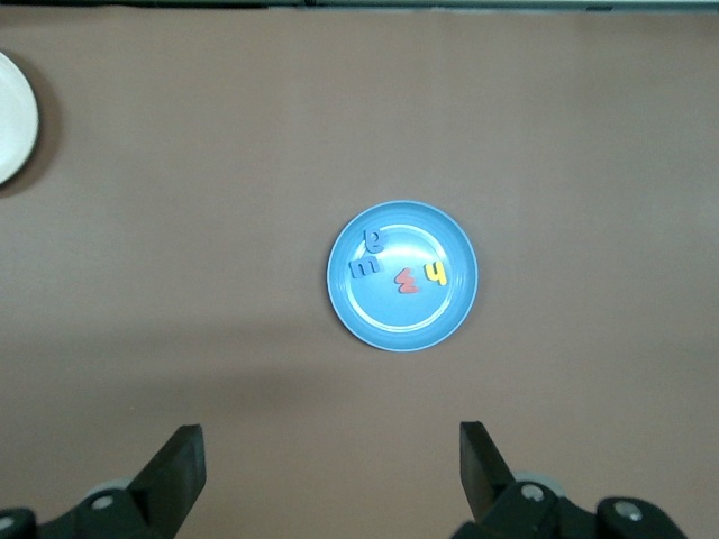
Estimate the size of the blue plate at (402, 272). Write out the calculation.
Physical size ≈ 19.8 cm
Edge pixels: (327, 276), (478, 276)
Apparent size = 478 - 327 = 151 px
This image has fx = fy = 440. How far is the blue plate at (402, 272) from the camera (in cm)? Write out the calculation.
Depth = focal length * physical size / apparent size = 440 * 19.8 / 151 = 57.7 cm
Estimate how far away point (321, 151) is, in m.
0.585
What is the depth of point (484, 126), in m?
0.598
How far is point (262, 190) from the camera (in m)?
0.580
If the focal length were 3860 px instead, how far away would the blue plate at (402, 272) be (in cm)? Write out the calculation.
Depth = focal length * physical size / apparent size = 3860 * 19.8 / 151 = 506.1 cm
